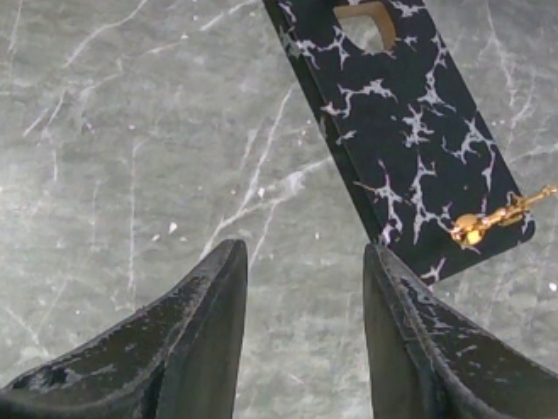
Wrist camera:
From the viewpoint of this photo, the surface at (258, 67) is 19.2 in away.
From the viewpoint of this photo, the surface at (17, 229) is 15.2 in away.
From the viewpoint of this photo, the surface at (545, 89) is 23.8 in away.
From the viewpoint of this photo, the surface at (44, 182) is 15.8 in away.
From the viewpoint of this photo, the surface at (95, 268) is 15.6 in away.
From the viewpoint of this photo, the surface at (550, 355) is 19.7 in away.
